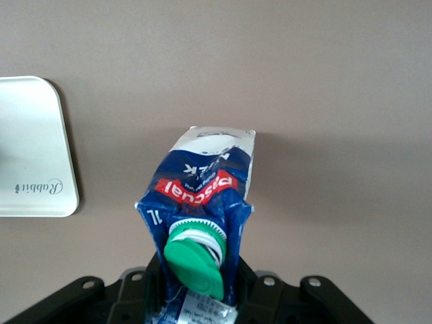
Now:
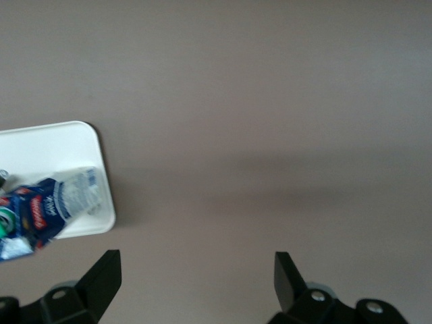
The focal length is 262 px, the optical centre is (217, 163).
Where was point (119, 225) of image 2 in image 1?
[85, 210]
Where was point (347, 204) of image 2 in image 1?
[377, 222]
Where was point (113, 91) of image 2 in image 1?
[79, 39]
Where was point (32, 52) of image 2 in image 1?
out of view
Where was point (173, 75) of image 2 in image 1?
[157, 23]
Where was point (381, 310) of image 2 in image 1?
on the gripper
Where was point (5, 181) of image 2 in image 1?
out of view
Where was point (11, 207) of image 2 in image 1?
out of view
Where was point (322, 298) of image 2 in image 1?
on the gripper
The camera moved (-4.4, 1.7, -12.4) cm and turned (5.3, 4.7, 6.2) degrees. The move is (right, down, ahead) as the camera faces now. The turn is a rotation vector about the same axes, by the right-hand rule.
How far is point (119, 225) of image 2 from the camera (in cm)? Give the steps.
Same point in image 1: (85, 210)
Lens distortion: small
Without the rotation = (85, 210) rotated by (-5.3, -4.7, -6.2) degrees = (61, 255)
Disparity in x = 61 - 119 = -58 px
Pixels from centre = 61 - 217 = -156 px
Depth = (focal length × move right - pixels from centre × move ahead) / disparity = (262 × (-4.4) - (-156) × (-12.4)) / (-58) = (-1152.8 - 1934.4) / (-58) = -3087.2 / (-58) = 53.2 cm
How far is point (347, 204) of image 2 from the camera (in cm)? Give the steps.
Same point in image 1: (377, 222)
Lens distortion: small
Without the rotation = (377, 222) rotated by (-5.3, -4.7, -6.2) degrees = (358, 228)
Disparity in y = 228 - 204 = 24 px
Pixels from centre = 228 - 163 = 65 px
Depth = (focal length × move down - pixels from centre × move ahead) / disparity = (262 × 1.7 - 65 × (-12.4)) / 24 = (445.4 - (-806)) / 24 = 1251.4 / 24 = 52.1 cm
